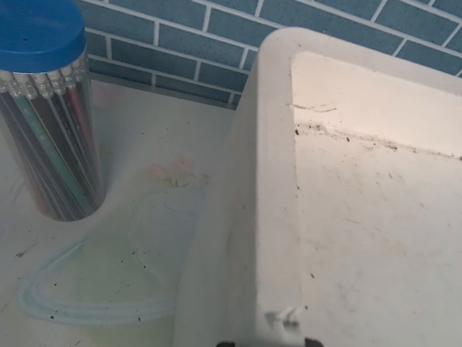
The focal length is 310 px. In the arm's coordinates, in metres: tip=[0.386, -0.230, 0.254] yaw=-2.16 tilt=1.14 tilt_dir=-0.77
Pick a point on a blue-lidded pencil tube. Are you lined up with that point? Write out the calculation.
Blue-lidded pencil tube: at (17, 24)
Where the gripper would land if lowered straight down: (268, 346)
Error right in the image ≈ -0.142 m
Error up in the image ≈ 0.164 m
Image right, in the arm's axes = (cos(yaw), sin(yaw)) = (cos(-2.16), sin(-2.16)) = (-0.556, -0.831)
Image up, in the arm's axes = (-sin(yaw), cos(yaw)) = (0.831, -0.556)
Move = error right × image right + error up × image up = -0.142 × (-0.556, -0.831) + 0.164 × (0.831, -0.556) = (0.215, 0.027) m
New position = tip + move = (0.386, -0.230) + (0.215, 0.027) = (0.601, -0.203) m
Length of the move = √(0.215² + 0.027²) = 0.217 m
Lined up (within 0.02 m)? 0.217 ≥ 0.02, so no
